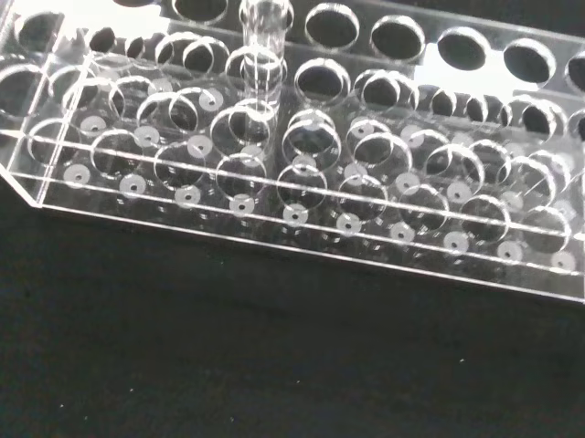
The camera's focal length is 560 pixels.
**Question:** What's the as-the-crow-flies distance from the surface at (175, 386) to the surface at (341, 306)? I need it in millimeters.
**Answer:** About 74 mm.

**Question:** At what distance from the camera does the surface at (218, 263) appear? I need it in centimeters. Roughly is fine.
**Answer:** About 24 cm.

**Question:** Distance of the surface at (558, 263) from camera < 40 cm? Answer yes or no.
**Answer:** Yes.

